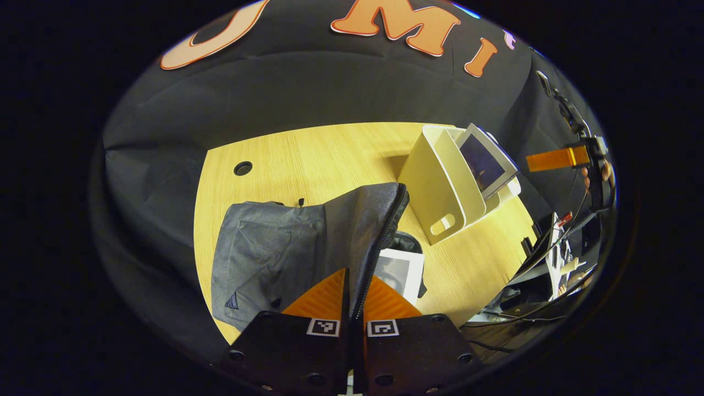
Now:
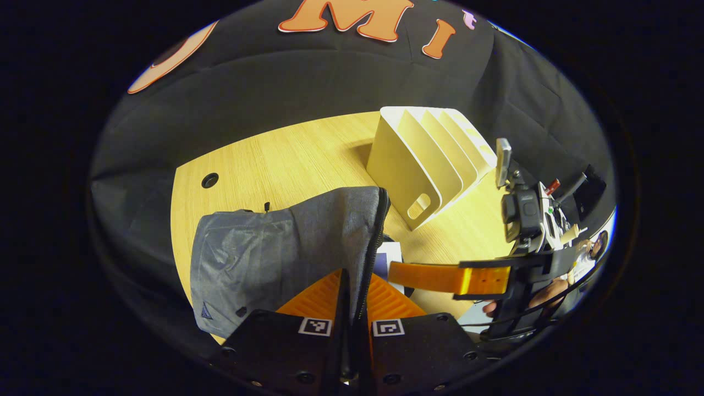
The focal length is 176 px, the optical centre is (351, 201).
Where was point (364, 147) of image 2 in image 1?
[397, 159]
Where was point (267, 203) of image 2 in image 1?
[301, 200]
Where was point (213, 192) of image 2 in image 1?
[245, 181]
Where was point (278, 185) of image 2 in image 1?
[312, 183]
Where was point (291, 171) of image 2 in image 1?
[325, 172]
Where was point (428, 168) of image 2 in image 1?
[456, 188]
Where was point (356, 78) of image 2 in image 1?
[399, 88]
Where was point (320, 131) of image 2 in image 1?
[357, 136]
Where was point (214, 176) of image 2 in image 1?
[248, 164]
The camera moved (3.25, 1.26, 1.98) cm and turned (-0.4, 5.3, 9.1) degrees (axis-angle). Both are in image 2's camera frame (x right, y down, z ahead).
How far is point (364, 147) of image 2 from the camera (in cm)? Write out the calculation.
Same point in image 1: (397, 159)
Lens distortion: too large to triangulate
Estimated depth ≈ 54.1 cm
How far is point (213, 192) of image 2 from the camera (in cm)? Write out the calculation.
Same point in image 1: (245, 181)
Lens distortion: too large to triangulate
Estimated depth ≈ 36.1 cm
